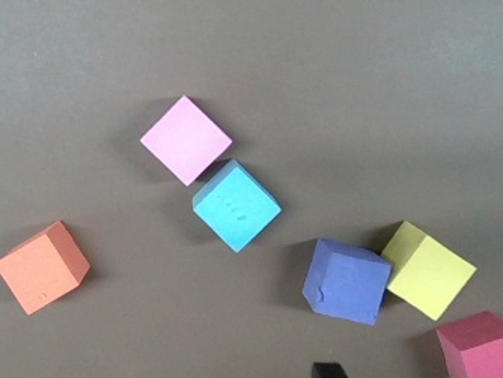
[request] Suppose the yellow block at x=431, y=274 stays put and the purple block at x=347, y=279 gets nudged toward it. Seen from the camera, does the purple block at x=347, y=279 slide right or left?
[reply] Right
[request] Scanning this photo from bottom to top, which do you reach first, the light blue block at x=234, y=202 or the orange block at x=45, y=267?
[reply] The orange block
[request] Is it true or false that the light blue block at x=234, y=202 lies on the side of the purple block at x=347, y=279 opposite the left?
[reply] False
[request] If a detector's box for the light blue block at x=234, y=202 landed squarely on the orange block at x=45, y=267, is the box displaced to the left or right of where it belongs?
[reply] Left
[request] Is it wrong to say that the orange block at x=45, y=267 sits left of the pink block at x=187, y=142 from the camera's point of view?
[reply] No
[request] Reading the image from its right edge, does the yellow block at x=431, y=274 come later than the pink block at x=187, y=142?
[reply] No
